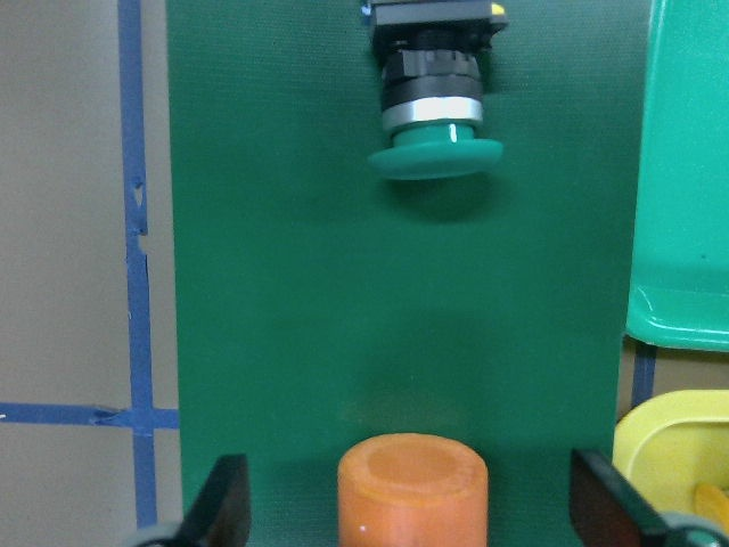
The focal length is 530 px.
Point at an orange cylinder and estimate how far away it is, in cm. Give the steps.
Pixel: (414, 489)
Edges: (338, 490), (486, 490)
Apparent size = 486 - 338 = 148 px
Real size ~ 4.2 cm
Depth = focal length * real size / apparent size = 530 * 4.2 / 148 = 15.0 cm
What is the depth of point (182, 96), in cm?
16.4
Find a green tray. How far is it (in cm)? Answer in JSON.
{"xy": [679, 285], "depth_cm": 24.1}
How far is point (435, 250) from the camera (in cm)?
17.3
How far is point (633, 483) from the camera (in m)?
0.253
